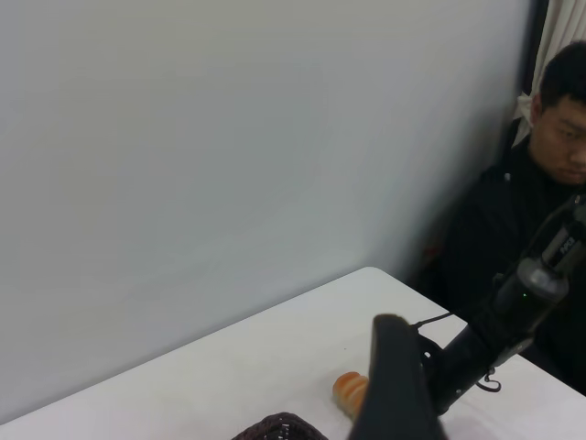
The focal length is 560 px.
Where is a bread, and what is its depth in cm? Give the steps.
Pixel: (349, 390)
Opposite edges: (342, 409), (354, 372)
Size in pixels = √((354 - 342)² + (409 - 372)²) = 39 px
Real size ≈ 5.6 cm
Distance = focal length · real size / size in pixels = 560 · 5.6 / 39 = 80.4 cm
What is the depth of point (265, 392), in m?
0.851
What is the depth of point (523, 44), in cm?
109.8
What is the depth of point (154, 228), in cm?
74.1
